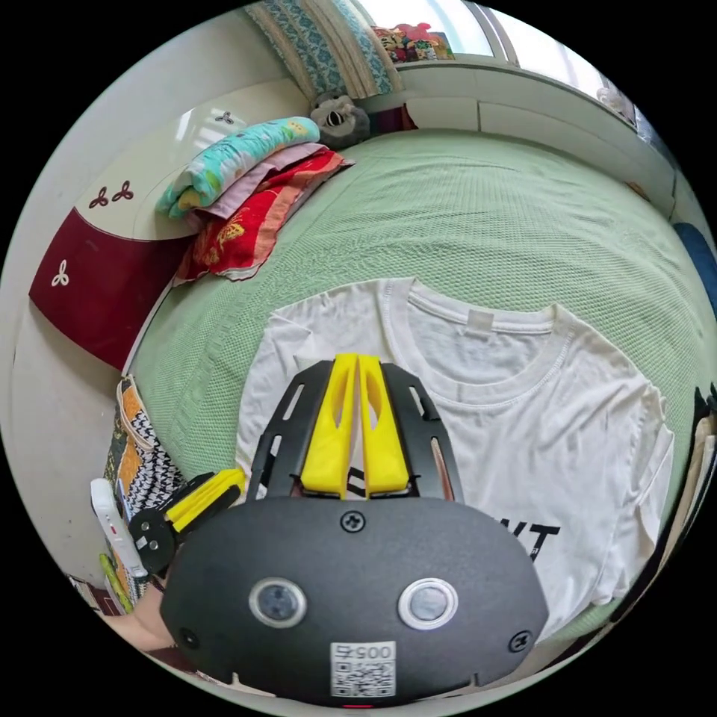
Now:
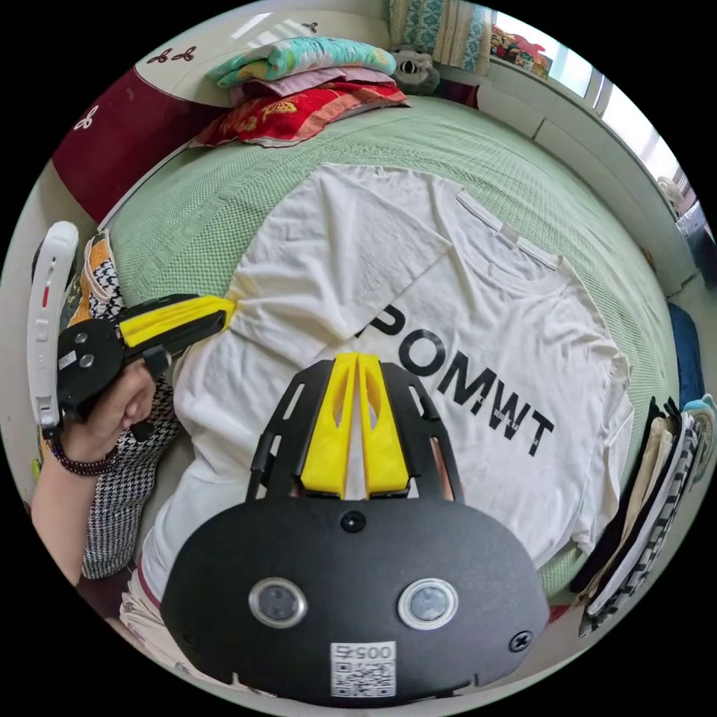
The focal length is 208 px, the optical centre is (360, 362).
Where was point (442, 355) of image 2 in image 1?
hidden
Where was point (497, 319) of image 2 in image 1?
[475, 452]
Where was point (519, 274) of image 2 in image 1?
[501, 373]
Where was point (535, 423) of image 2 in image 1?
[533, 534]
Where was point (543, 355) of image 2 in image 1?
[540, 464]
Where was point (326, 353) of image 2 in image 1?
hidden
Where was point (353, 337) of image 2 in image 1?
hidden
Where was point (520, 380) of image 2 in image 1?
[510, 504]
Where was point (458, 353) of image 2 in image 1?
hidden
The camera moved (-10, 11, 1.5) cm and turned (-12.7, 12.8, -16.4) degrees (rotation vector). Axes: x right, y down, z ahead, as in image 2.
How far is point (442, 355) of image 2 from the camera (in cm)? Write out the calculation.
In image 1: hidden, so can't triangulate
Estimated depth: about 18.5 cm
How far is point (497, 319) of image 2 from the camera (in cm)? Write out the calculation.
In image 1: (475, 452)
Lens distortion: too large to triangulate
Estimated depth: about 18.9 cm
